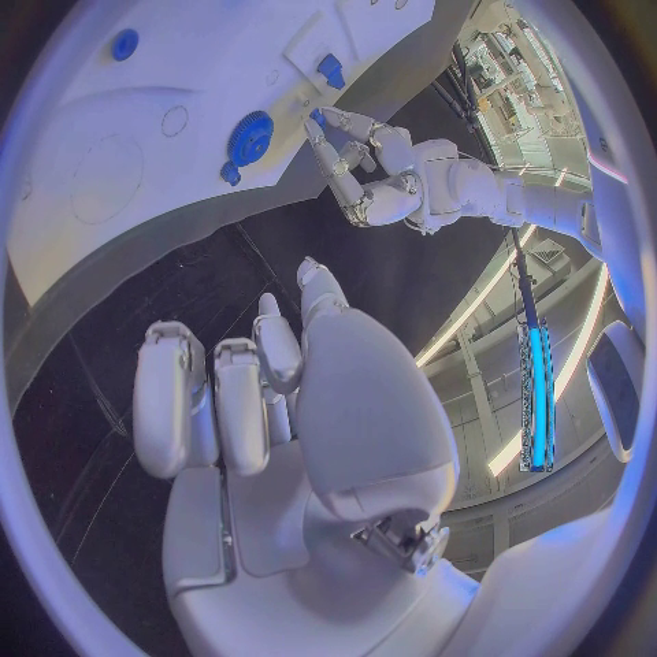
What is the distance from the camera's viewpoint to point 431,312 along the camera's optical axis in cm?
104.5

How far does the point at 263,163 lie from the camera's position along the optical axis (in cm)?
24.0

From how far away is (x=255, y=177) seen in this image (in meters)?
0.253

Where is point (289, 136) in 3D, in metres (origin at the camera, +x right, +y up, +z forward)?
(-0.052, 0.244, 0.230)

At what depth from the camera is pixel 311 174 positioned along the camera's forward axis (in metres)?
0.446

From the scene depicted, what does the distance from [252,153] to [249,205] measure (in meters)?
0.161

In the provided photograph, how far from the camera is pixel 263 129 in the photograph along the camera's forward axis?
0.156 m

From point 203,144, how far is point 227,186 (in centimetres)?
9.0

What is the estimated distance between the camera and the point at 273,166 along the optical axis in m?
0.269

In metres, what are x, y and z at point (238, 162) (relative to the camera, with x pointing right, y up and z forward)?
(-0.096, 0.152, 0.166)

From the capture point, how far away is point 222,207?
9.52 inches

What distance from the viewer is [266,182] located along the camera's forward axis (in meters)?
0.295

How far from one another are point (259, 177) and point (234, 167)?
97 mm

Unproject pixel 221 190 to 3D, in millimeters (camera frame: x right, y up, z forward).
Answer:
(-140, 152, 206)

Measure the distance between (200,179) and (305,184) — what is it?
1.269ft

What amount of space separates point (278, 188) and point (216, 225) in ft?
0.551

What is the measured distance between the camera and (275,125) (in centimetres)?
18.6
